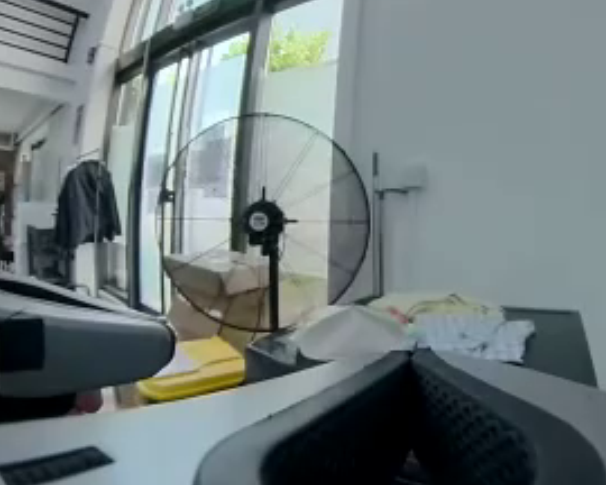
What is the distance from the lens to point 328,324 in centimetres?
58.1

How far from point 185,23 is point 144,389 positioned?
2.627 m

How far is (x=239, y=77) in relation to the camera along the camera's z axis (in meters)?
2.209

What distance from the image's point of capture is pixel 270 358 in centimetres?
61.0

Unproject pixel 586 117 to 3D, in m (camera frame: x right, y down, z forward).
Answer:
(0.845, -0.364, 0.740)

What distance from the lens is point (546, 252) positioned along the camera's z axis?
878 millimetres

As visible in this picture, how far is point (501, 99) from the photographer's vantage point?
0.912 meters

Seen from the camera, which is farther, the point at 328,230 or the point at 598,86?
the point at 328,230

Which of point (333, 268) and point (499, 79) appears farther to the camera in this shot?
point (333, 268)

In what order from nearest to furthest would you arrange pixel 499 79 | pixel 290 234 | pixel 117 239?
pixel 499 79, pixel 290 234, pixel 117 239

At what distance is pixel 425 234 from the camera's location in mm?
1141

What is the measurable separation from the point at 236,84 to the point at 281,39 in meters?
0.452

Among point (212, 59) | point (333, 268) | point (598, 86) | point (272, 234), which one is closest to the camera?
point (598, 86)

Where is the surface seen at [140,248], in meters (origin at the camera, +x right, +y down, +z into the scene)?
(-1.449, 0.077, 3.143)

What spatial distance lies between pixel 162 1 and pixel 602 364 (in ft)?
13.539

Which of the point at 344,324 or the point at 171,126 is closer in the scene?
the point at 344,324

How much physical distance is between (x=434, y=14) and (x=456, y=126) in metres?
0.470

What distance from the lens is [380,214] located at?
48.81 inches

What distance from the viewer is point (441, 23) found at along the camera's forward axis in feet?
3.337

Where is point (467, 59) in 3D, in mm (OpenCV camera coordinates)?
(544, -637, 970)

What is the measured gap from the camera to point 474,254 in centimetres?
103.3

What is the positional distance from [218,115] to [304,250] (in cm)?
132.6

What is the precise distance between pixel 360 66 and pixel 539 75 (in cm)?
71.5
